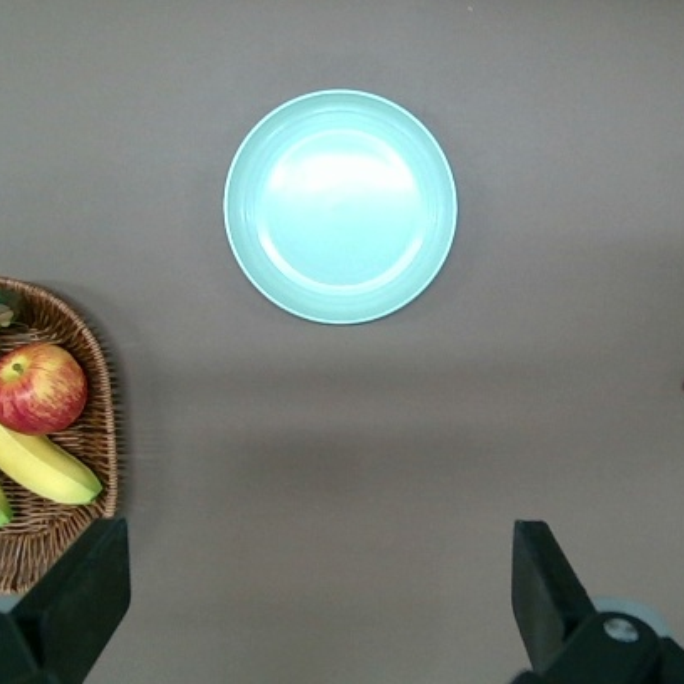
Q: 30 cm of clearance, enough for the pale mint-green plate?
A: Yes
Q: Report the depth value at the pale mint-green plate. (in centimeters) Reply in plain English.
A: The pale mint-green plate has a depth from the camera of 57.0 cm.
